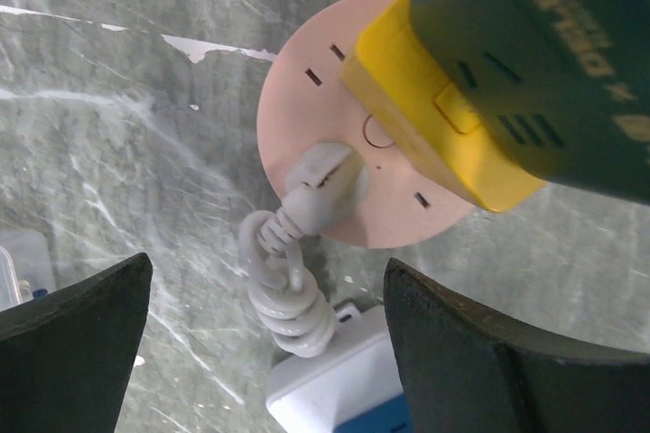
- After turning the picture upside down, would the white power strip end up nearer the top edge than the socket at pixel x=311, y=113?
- Yes
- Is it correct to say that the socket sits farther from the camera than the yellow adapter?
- Yes
